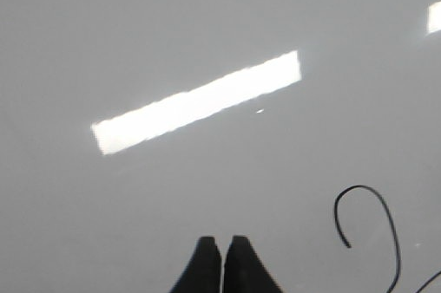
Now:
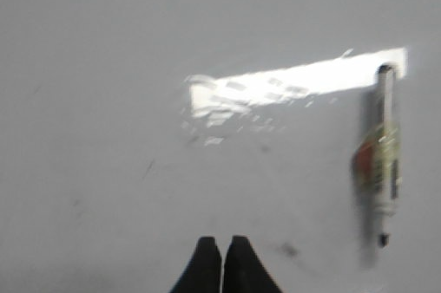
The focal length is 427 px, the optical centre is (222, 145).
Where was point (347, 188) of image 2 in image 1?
out of view
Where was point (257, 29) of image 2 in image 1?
[123, 168]
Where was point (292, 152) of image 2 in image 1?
out of view
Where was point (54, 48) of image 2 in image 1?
out of view
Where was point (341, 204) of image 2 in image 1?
out of view
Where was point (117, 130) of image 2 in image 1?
out of view
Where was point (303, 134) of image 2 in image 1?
hidden
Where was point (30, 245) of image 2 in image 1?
out of view
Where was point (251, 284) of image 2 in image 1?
on the gripper
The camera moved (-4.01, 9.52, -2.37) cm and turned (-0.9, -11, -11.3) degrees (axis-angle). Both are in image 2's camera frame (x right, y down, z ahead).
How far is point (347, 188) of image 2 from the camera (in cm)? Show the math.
In image 1: out of view, so can't triangulate
Depth ≈ 29.5 cm
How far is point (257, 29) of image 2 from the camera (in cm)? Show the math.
In image 1: (123, 168)
Lens distortion: small
Corrected for the turn = (123, 168) rotated by (0.9, 11, 11.3) degrees = (204, 149)
Disparity in y = 149 - 29 = 120 px
Pixels from centre = 149 - 145 = 4 px
Depth = (focal length * move down - pixels from centre * move ahead) / disparity = (427 * 9.52 - 4 * (-2.37)) / 120 = (4065.04 - (-9.48)) / 120 = 4074.52 / 120 = 34.0 cm
